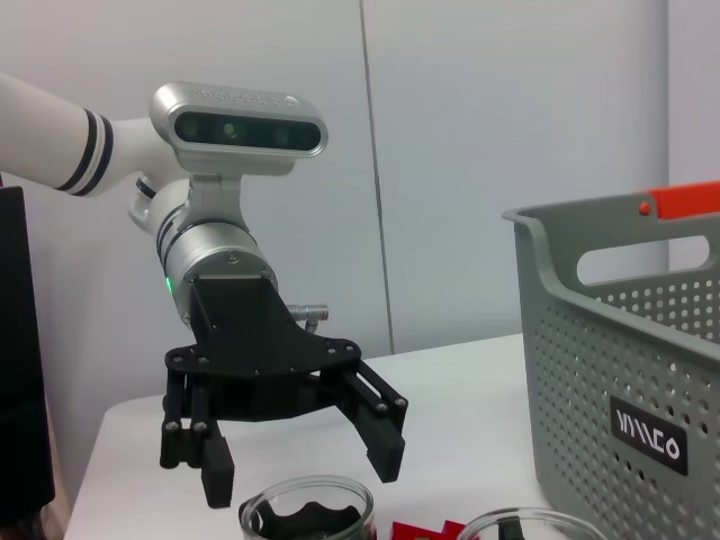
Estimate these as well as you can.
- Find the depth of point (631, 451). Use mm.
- Point (631, 451) sits about 344mm away.
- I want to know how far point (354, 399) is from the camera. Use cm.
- Approximately 34.3cm.
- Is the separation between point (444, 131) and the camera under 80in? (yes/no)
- Yes
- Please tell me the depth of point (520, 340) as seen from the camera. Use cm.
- Roughly 81.2cm.
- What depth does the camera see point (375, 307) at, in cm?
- 83.0cm, roughly.
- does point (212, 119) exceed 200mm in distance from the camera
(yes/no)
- Yes
